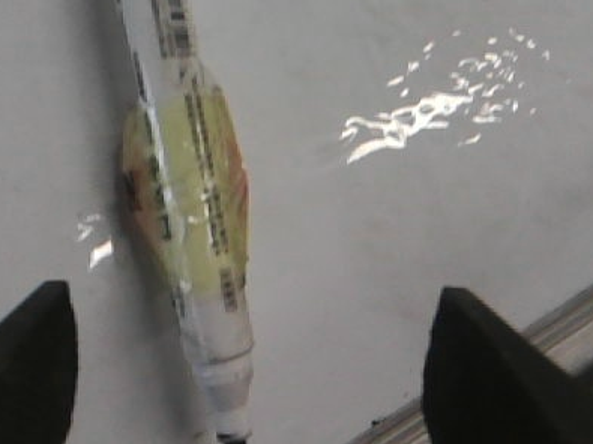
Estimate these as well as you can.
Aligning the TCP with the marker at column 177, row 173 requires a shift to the left.
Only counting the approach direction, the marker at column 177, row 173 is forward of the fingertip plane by 4 cm.
